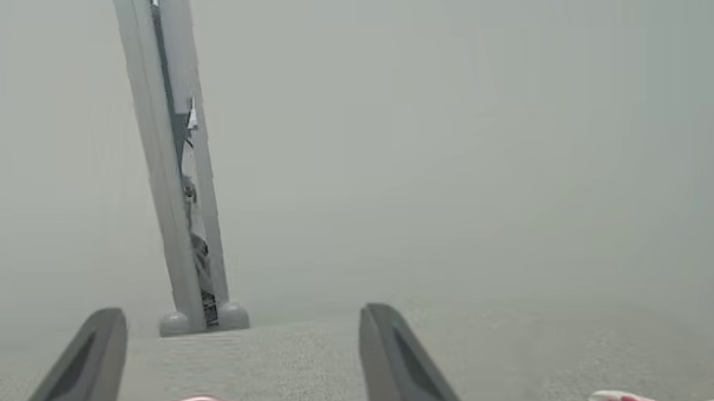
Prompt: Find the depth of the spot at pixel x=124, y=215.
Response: About 65.7 cm

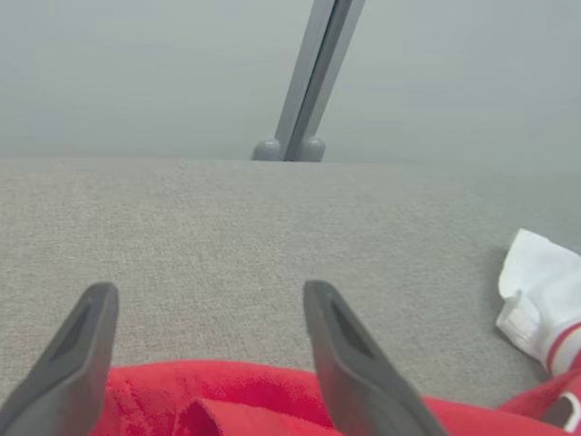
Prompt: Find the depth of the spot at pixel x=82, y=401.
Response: About 7.2 cm

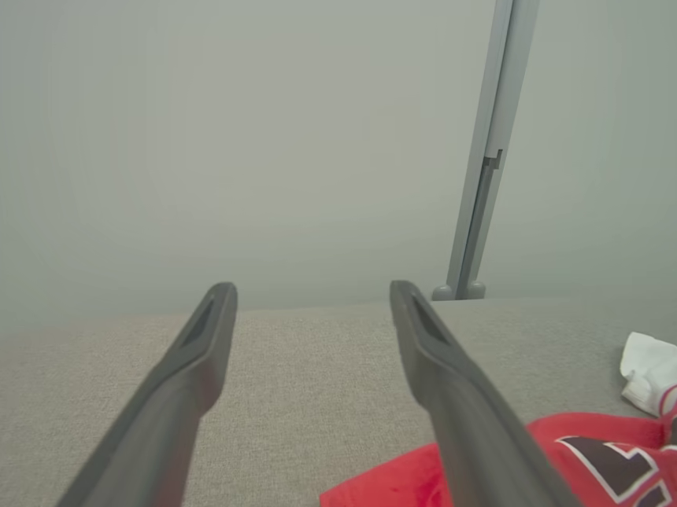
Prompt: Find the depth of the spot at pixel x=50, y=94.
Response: About 51.3 cm

